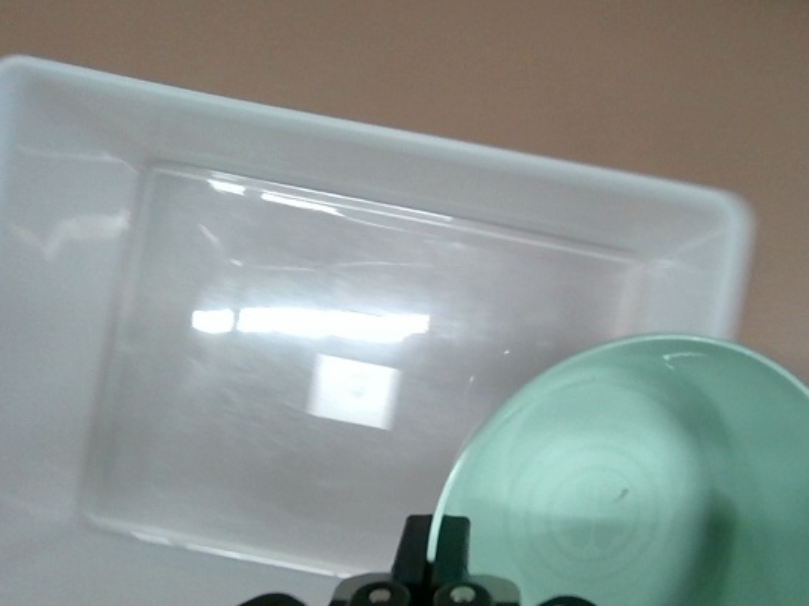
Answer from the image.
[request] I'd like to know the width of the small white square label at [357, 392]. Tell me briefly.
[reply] I'd estimate 4.7 cm.
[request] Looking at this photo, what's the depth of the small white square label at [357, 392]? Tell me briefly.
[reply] Approximately 34.1 cm.
